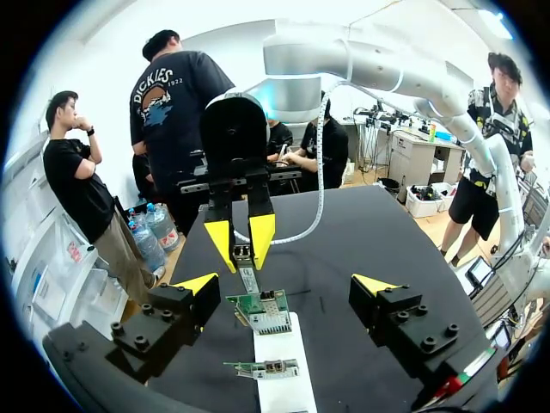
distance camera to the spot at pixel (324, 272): 35.8 cm
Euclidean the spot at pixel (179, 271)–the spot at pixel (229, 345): 23.6 cm
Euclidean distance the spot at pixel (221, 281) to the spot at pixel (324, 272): 22.4 cm
